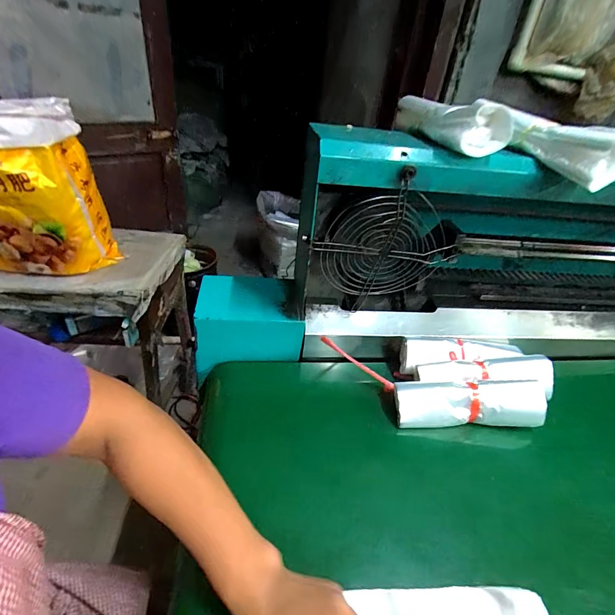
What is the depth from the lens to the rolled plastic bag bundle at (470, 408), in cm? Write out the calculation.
Opposite edges: (395, 405), (547, 404)
Physical span across the line of sight: about 22.2 cm
Span in pixels = sqrt((547 - 395)^2 + (405 - 404)^2) = 152 px
Focal length: about 350 px
Distance from the camera = focal length * physical span / span in pixels = 350 * 22.2 / 152 = 51.1 cm
